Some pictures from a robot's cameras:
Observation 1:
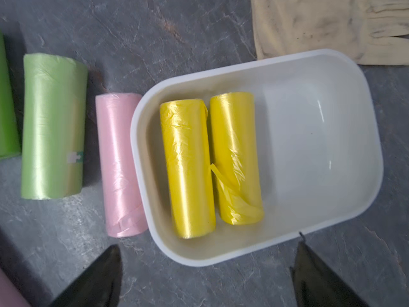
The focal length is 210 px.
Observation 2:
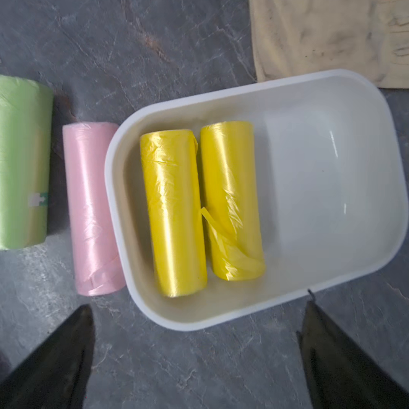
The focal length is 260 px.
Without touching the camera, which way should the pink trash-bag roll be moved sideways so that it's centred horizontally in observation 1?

right

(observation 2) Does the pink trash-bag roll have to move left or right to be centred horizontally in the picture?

right

